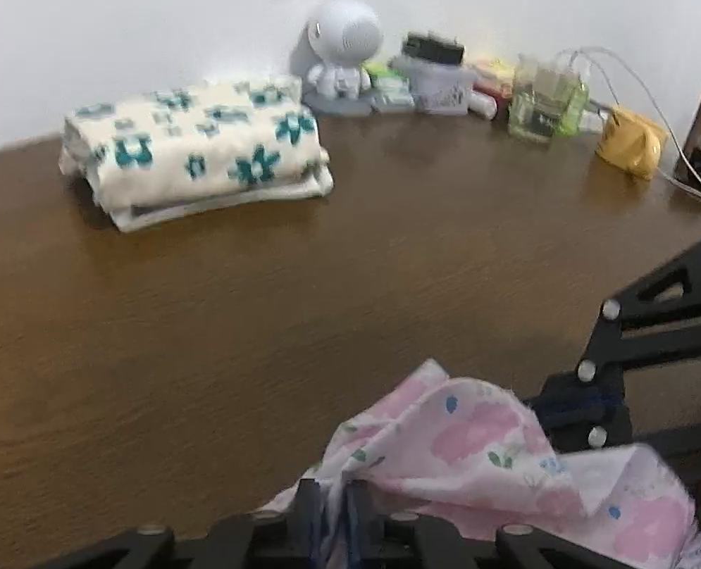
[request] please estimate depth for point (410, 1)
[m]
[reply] 0.626 m
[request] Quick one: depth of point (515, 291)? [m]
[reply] 0.314 m
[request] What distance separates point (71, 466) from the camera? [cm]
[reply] 16.3 cm
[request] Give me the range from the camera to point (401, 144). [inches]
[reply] 20.3 in
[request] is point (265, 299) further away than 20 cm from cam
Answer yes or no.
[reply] yes
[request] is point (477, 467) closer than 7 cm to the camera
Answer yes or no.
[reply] no
